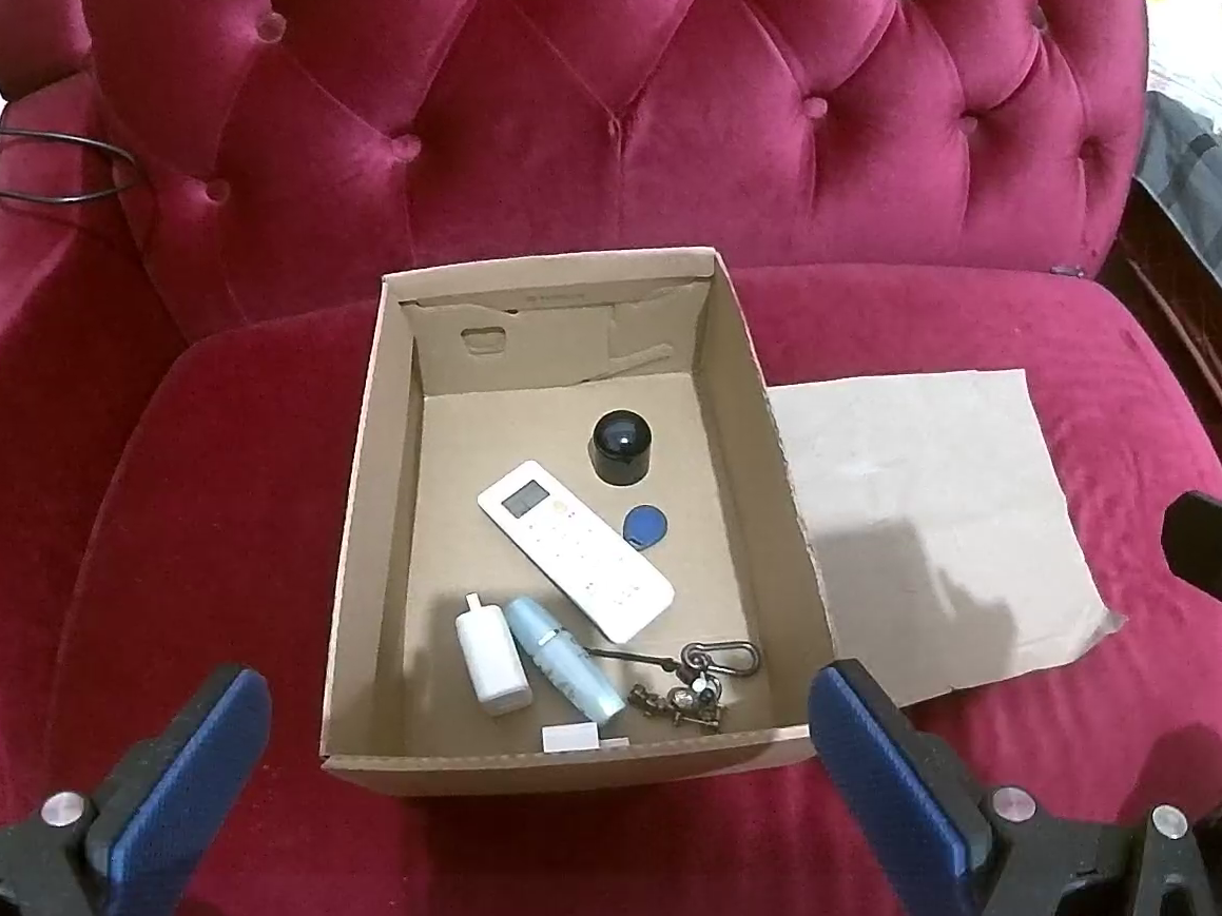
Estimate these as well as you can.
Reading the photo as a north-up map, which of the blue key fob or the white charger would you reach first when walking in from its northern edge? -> The blue key fob.
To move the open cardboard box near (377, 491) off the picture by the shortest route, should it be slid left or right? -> Left.
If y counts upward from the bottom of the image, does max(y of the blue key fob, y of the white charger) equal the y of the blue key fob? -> Yes.
